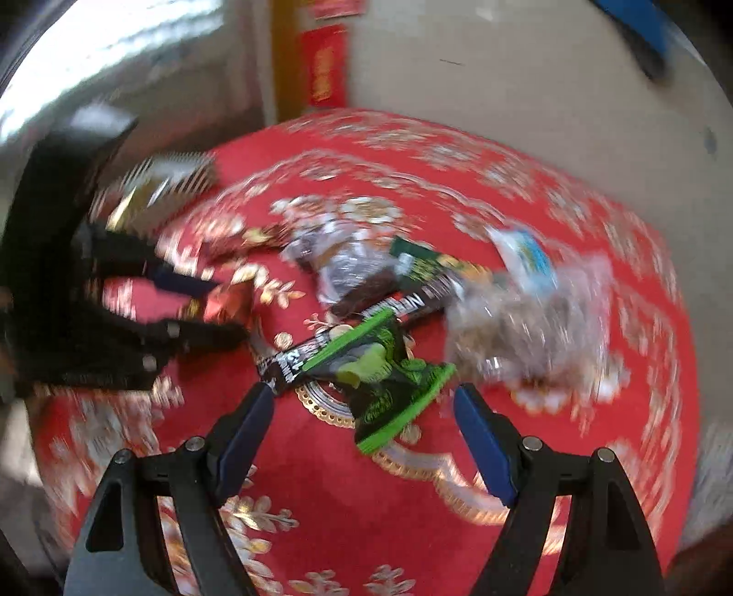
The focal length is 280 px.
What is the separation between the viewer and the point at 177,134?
48.9cm

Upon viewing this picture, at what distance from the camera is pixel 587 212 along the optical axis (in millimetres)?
309

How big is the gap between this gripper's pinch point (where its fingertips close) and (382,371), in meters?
0.011

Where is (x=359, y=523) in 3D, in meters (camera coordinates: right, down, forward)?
(-0.002, 0.106, 0.111)

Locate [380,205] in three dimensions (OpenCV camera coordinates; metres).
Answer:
(0.017, -0.107, 0.275)

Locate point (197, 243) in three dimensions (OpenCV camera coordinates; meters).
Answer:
(-0.166, -0.066, 0.242)

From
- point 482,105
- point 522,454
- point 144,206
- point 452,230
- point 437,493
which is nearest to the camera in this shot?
point 522,454

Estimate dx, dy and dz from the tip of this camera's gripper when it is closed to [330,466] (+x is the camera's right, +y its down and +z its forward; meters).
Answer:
(-0.018, 0.045, 0.001)

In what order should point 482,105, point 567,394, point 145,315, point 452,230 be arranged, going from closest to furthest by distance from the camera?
point 567,394, point 145,315, point 452,230, point 482,105

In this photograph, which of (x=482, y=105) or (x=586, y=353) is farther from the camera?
(x=482, y=105)

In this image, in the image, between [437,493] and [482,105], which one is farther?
[482,105]

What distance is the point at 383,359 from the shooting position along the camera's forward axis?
13.7 centimetres

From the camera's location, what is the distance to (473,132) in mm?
482

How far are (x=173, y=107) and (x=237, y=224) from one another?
1.809 feet

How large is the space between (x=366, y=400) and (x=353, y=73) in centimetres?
75.1

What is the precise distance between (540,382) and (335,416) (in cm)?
13.4

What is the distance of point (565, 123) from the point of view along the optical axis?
34.2 cm

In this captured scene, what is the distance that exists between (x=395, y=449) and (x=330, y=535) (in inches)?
2.31

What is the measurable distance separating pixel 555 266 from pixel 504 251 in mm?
66

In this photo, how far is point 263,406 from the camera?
0.101m

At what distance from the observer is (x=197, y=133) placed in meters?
0.533

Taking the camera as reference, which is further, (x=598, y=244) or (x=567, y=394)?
(x=598, y=244)

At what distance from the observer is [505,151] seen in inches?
16.88

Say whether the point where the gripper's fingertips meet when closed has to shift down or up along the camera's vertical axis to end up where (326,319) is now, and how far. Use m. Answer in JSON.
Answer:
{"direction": "up", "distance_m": 0.030}

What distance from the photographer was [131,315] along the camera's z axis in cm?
18.6

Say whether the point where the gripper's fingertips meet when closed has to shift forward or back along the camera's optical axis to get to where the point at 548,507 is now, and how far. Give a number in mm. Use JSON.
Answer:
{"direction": "back", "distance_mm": 84}

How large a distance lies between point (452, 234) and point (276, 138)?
1.289 ft
